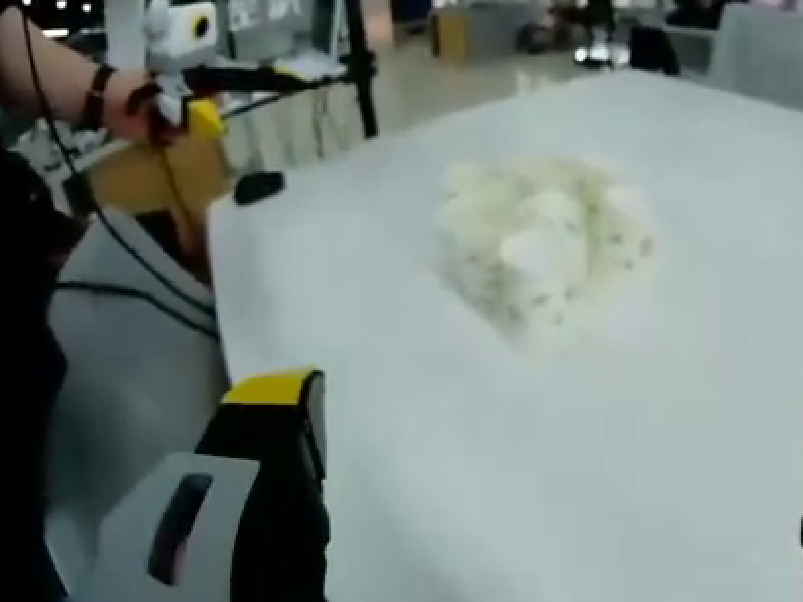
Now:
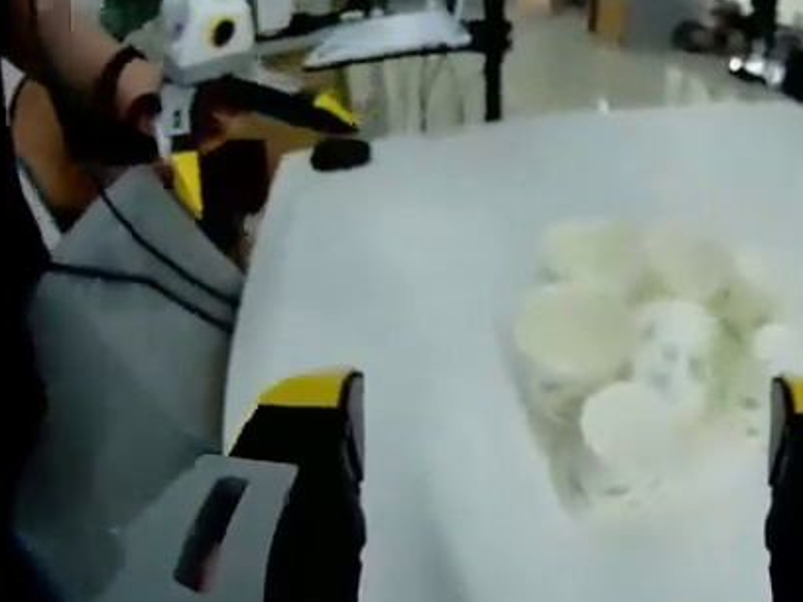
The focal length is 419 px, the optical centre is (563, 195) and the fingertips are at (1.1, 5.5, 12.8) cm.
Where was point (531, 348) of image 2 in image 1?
[452, 235]
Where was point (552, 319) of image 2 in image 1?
[464, 217]
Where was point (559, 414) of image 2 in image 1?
[488, 284]
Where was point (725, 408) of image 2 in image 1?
[600, 248]
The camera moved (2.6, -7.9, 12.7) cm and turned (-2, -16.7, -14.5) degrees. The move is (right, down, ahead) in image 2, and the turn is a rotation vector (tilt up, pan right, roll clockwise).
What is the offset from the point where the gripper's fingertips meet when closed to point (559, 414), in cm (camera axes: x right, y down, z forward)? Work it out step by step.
Match in image 1: (488, 284)
Lens distortion: too large to triangulate
Depth ≈ 24.6 cm
Right of the camera ≈ -0.2 cm
Down from the camera ≈ 14.2 cm
From the fingertips = (right, down, depth) − fingertips = (-0.2, 14.2, 24.6) − (1.1, 5.5, 12.8) = (-1.3, 8.7, 11.8) cm
Would closing now pinch that exact spot? no
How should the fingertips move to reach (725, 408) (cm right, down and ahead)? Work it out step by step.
Match in image 1: (600, 248)
Lens distortion: too large to triangulate
Depth ≈ 23.9 cm
Right of the camera ≈ 10.8 cm
Down from the camera ≈ 14.2 cm
From the fingertips = (right, down, depth) − fingertips = (10.8, 14.2, 23.9) − (1.1, 5.5, 12.8) = (9.7, 8.7, 11.1) cm
Would closing now pinch that exact spot? no
